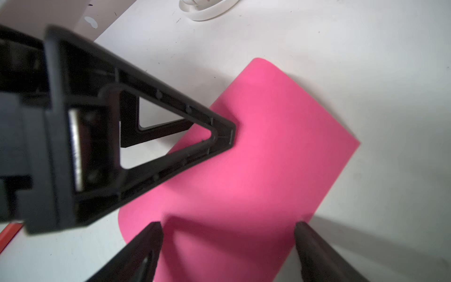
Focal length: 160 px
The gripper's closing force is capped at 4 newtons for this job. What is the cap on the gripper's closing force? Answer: The closing force is capped at 4 newtons.
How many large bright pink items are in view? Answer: Just one.
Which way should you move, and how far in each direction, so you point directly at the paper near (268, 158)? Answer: Roughly 28 millimeters right and 29 millimeters up.
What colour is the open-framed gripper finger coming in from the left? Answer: Black.
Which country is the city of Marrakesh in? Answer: Morocco.
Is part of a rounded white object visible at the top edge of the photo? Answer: Yes, it is.
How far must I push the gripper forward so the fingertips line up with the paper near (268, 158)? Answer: It's 28 millimeters.
